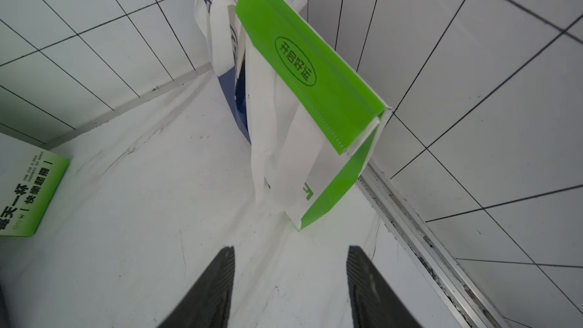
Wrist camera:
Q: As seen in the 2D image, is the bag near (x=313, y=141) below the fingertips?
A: no
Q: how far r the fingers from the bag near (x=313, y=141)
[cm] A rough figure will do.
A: 6
